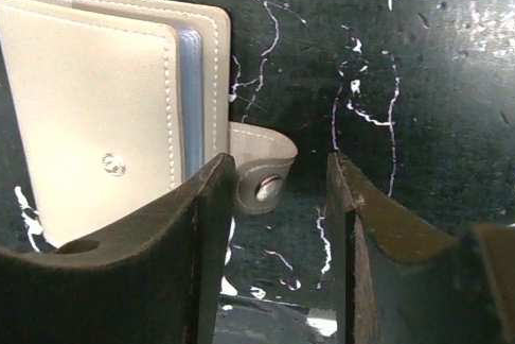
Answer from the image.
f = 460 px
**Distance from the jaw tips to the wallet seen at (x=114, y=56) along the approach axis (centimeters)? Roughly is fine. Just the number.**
2

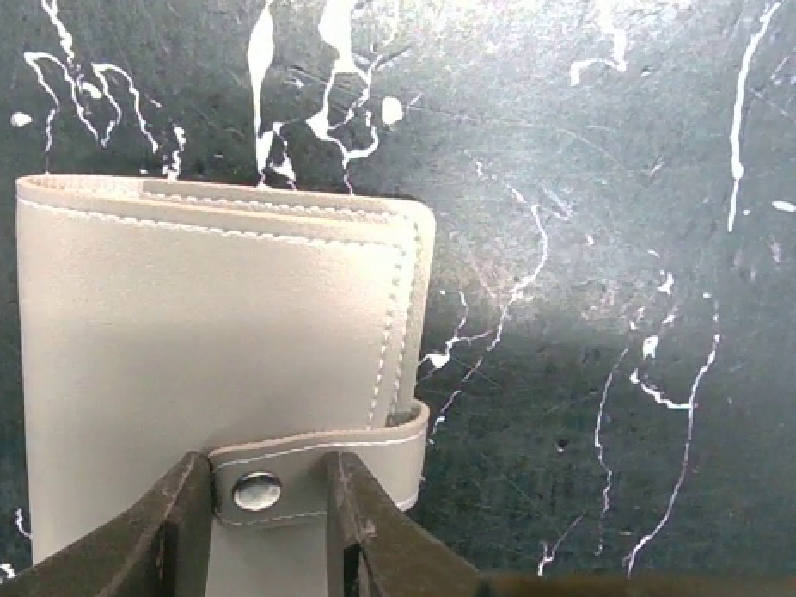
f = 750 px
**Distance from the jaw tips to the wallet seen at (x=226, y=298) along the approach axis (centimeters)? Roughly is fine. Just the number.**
2

